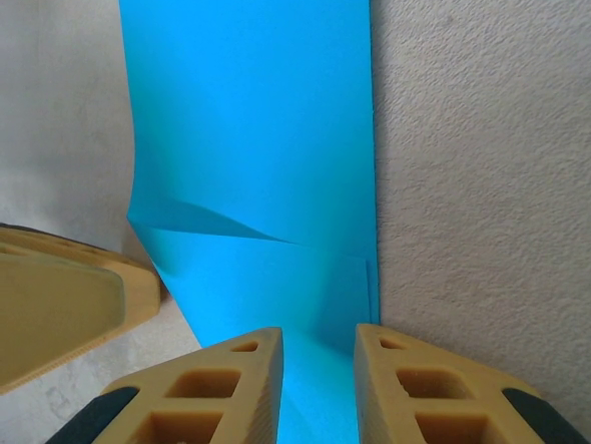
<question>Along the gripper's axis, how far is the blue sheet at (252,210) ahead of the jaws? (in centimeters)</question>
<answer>~2.8 cm.</answer>
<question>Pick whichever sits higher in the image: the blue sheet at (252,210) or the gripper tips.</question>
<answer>The blue sheet at (252,210).</answer>
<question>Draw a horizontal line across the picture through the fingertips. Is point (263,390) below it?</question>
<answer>Yes.</answer>
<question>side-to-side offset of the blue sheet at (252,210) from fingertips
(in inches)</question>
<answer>0.8 in to the left.</answer>
